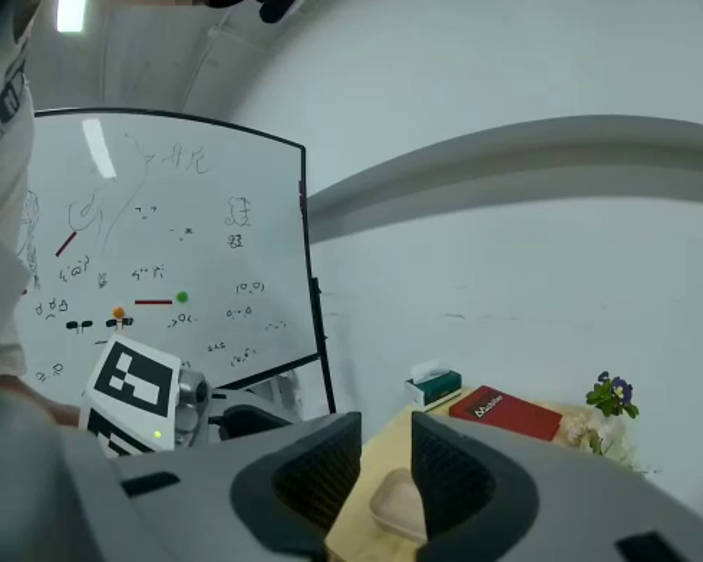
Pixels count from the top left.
Give me the depth of the point at (208, 297). (in mm) Leave out the unit.

587

Give me the depth of the point at (469, 360). (in mm) Leave out the unit.

582

Give me the depth of the point at (290, 277). (in mm) Leave out the unit.

779

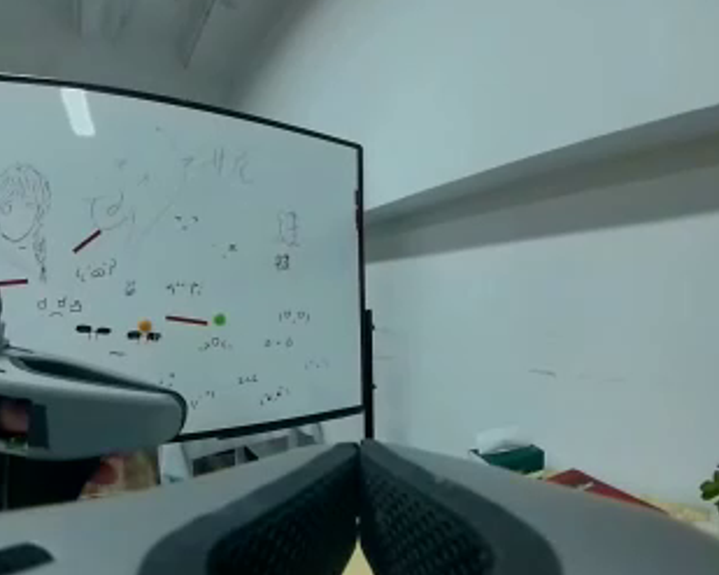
Give me the depth of the point at (482, 310). (in mm) Leave out the unit.

922

Give me the depth of the point at (145, 240). (in mm) Leave out the unit.

738

Give me the depth of the point at (594, 320). (in mm) Leave out the unit.

686

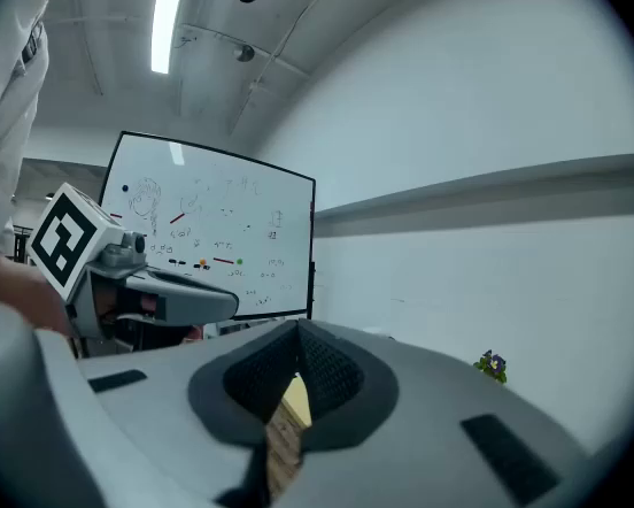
Give me the depth of the point at (345, 212). (in mm) Leave out the unit.

1038

Give me the depth of the point at (407, 309). (in mm) Leave out the unit.

766

Give me the depth of the point at (406, 116). (in mm) Leave out the unit.

615

